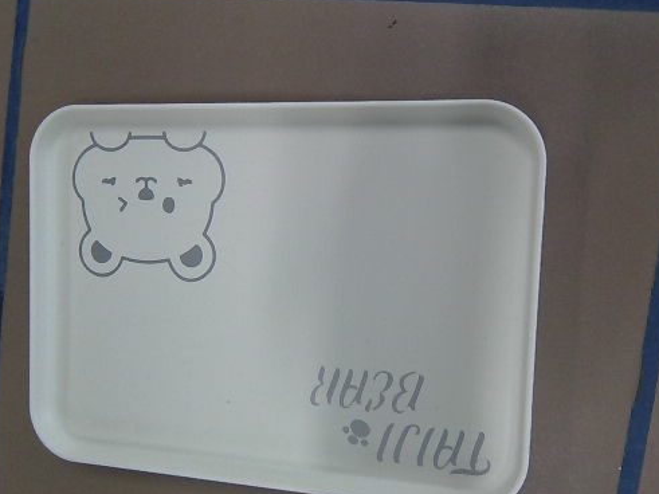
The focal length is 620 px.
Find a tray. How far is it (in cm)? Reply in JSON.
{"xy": [283, 293], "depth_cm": 36.5}
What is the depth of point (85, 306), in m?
0.394
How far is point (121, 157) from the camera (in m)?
0.383
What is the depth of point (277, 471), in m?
0.371
